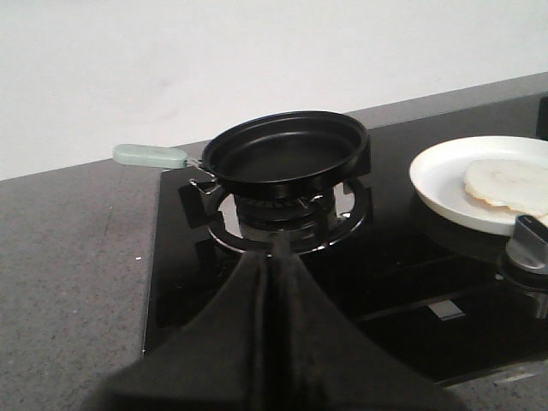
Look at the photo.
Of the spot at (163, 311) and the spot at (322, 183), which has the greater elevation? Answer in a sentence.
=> The one that's higher is the spot at (322, 183).
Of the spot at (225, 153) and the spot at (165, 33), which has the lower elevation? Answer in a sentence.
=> Of the spot at (225, 153) and the spot at (165, 33), the spot at (225, 153) is lower.
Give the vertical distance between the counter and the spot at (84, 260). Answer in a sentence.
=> The spot at (84, 260) is 0 millimetres above the counter.
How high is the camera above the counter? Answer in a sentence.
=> The lens's height over the counter is 252 millimetres.
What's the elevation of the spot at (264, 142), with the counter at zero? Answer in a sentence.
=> Measured up from the counter, the spot at (264, 142) is at 67 millimetres.
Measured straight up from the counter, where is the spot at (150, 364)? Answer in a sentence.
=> Relative to the counter, the height of the spot at (150, 364) is 202 millimetres.
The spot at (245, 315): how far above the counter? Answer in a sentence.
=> Measured up from the counter, the spot at (245, 315) is at 192 millimetres.
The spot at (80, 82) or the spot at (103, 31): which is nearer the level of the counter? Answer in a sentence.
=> The one that's lower is the spot at (80, 82).
